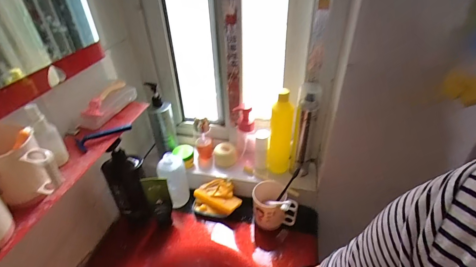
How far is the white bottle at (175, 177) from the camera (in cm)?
72.2
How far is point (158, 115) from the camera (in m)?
0.742
